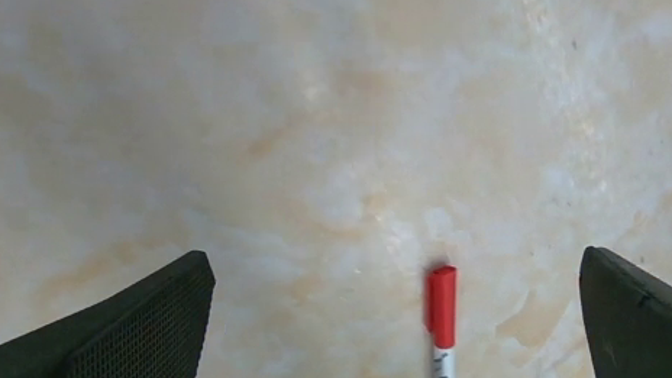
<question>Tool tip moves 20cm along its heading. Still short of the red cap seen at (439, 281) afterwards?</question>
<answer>nope</answer>
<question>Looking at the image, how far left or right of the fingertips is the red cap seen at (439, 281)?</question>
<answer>right by 2.1cm</answer>
